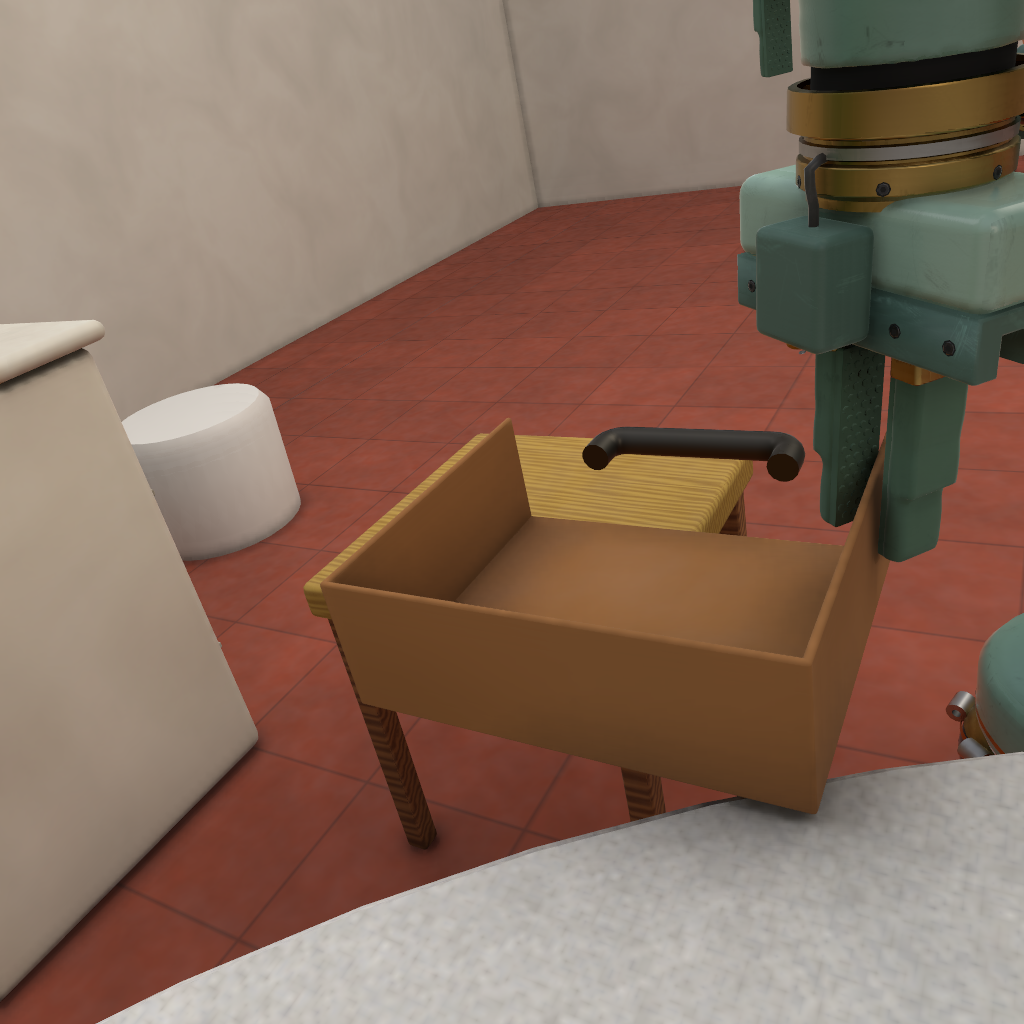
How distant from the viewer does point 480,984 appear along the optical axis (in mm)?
246

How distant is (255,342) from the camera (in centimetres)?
380.8

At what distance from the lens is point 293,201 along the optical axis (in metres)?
3.932

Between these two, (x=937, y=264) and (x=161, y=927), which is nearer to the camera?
(x=937, y=264)

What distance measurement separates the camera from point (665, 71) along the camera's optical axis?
5.017 m

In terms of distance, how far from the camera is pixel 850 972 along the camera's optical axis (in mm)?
229

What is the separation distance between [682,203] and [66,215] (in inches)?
129.98

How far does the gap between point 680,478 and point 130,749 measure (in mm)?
916

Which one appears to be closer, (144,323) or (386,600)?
(386,600)

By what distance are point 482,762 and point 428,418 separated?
5.189ft

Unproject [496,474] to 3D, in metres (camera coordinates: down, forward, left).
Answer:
(-0.018, 0.428, 0.008)

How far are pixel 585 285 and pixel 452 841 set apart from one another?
3005mm

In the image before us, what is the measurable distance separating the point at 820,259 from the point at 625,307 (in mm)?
3301

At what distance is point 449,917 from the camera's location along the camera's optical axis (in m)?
0.267

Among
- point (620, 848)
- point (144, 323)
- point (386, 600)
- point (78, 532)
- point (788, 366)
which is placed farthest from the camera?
point (144, 323)

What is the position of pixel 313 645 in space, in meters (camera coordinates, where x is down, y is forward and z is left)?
(0.276, 1.804, 0.411)

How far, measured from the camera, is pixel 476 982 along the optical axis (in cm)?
24.6

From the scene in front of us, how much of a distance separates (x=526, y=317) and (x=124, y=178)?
159.3 cm

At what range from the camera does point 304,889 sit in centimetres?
126.1

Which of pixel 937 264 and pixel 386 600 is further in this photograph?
pixel 386 600

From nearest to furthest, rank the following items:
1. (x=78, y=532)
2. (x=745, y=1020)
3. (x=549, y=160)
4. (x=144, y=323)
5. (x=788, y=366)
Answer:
(x=745, y=1020), (x=78, y=532), (x=788, y=366), (x=144, y=323), (x=549, y=160)

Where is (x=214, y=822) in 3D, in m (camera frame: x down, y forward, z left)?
(0.503, 1.414, 0.482)

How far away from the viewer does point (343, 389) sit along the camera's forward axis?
3243 millimetres
